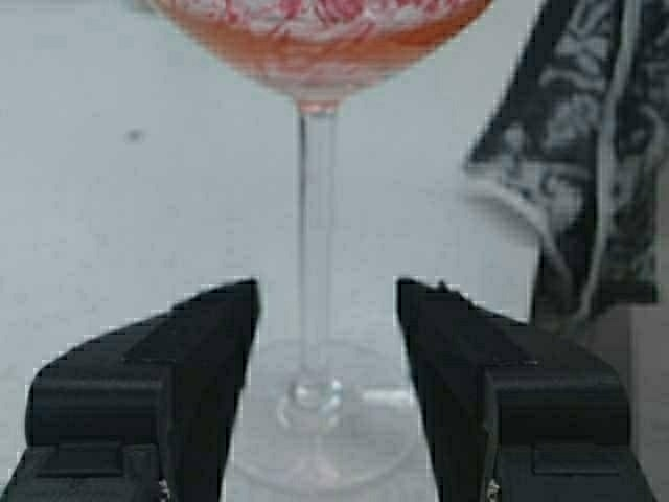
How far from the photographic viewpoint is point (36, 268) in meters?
0.299

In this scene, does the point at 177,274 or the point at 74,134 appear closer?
the point at 177,274

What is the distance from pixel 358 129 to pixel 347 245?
0.483ft

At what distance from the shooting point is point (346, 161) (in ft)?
1.288

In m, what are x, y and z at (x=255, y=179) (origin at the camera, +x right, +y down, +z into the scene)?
(-0.043, -0.049, 0.373)

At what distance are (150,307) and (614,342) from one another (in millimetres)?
1448

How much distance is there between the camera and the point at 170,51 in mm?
603

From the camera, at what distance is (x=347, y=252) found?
0.306m

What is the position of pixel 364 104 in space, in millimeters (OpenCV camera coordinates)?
(19, -115, 477)

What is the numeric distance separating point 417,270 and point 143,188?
0.524 ft

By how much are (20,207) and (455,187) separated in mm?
222

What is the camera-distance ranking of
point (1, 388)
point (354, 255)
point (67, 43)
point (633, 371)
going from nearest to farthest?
1. point (1, 388)
2. point (354, 255)
3. point (67, 43)
4. point (633, 371)

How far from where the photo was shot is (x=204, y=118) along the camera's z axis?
456 mm

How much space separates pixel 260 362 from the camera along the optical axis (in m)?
0.247

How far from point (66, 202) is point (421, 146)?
200 millimetres

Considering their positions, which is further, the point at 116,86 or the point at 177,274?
the point at 116,86

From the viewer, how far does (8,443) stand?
0.223m

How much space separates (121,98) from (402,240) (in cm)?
27.9

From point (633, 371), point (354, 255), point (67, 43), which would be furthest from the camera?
point (633, 371)

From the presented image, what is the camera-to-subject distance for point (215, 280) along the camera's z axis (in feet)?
0.949

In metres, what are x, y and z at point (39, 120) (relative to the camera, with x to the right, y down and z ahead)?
(-0.196, -0.100, 0.458)

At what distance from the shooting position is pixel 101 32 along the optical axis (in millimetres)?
667

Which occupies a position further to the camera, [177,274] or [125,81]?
[125,81]
